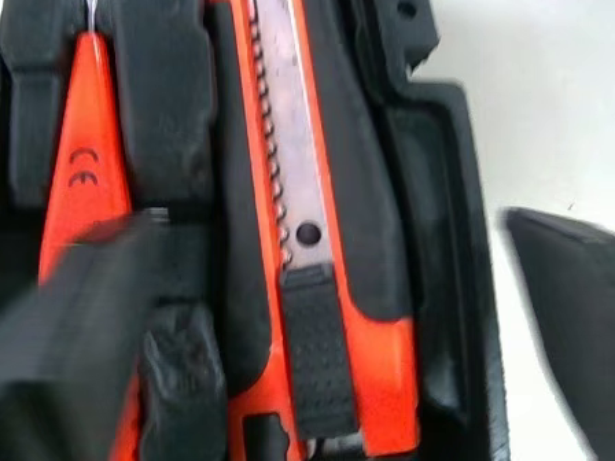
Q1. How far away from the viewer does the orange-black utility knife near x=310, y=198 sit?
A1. 111 millimetres

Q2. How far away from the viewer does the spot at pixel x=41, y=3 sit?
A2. 107 millimetres

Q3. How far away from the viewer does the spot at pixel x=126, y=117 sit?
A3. 107 millimetres

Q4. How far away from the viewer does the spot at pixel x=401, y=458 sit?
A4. 106 millimetres

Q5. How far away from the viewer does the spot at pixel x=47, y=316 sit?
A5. 67 millimetres

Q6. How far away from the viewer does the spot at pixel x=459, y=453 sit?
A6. 105 millimetres

